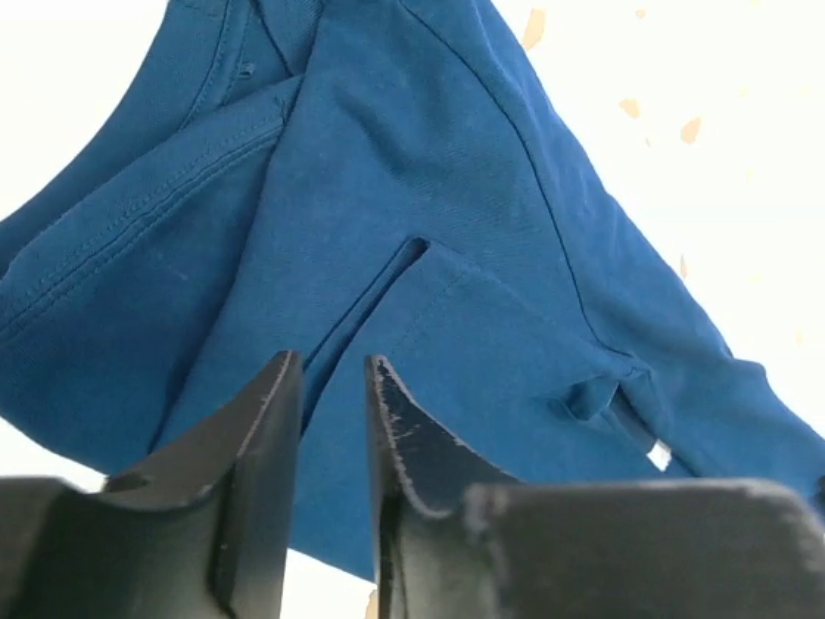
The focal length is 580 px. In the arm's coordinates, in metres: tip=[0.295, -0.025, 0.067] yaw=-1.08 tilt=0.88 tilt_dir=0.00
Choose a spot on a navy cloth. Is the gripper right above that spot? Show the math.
Navy cloth: at (335, 170)
Spot straight below the gripper: (261, 331)
Gap right in the picture: about 0.027 m
Gap up in the picture: about 0.053 m
Picture right, in the arm's axes = (cos(yaw), sin(yaw)) = (cos(-1.08), sin(-1.08)) = (0.471, -0.882)
Picture up, in the arm's axes = (-sin(yaw), cos(yaw)) = (0.882, 0.471)
Move = gap right * picture right + gap up * picture up = 0.027 * (0.471, -0.882) + 0.053 * (0.882, 0.471) = (0.059, 0.001) m
Target = tip + move = (0.295, -0.025) + (0.059, 0.001) = (0.354, -0.024) m
Distance to move = sqrt(0.059^2 + 0.001^2) = 0.059 m
Lined up (within 0.02 m)? 0.059 >= 0.02, so no
